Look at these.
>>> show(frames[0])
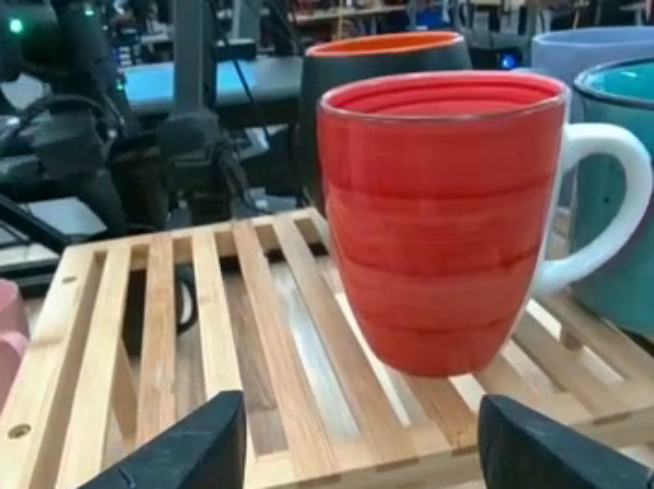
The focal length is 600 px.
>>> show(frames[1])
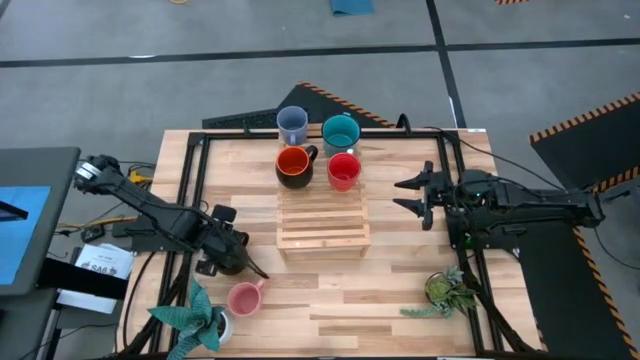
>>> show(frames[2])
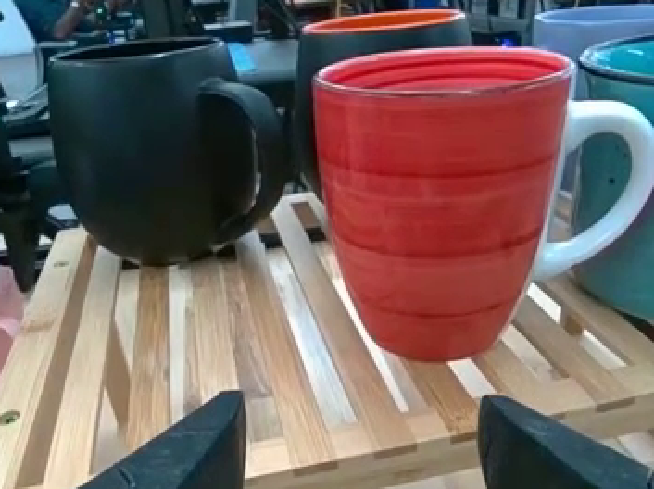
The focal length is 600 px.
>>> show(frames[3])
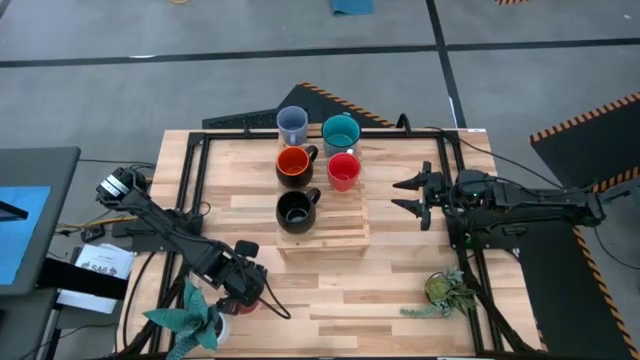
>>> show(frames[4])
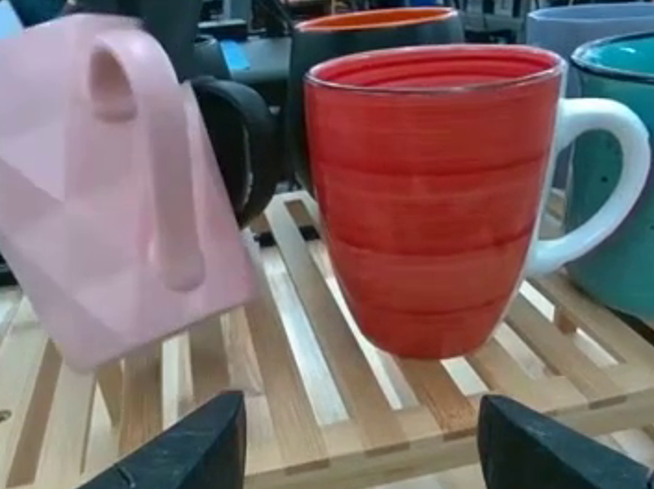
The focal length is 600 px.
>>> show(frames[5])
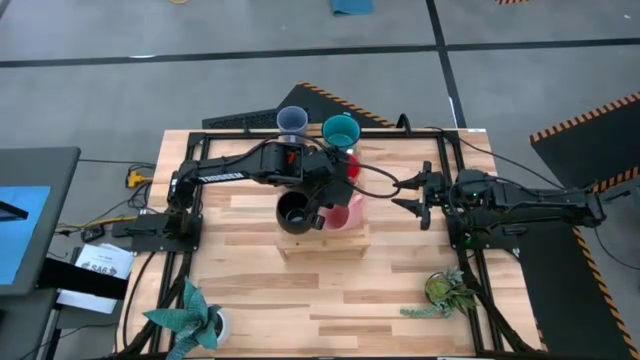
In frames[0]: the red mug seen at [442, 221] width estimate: 0.119 m.
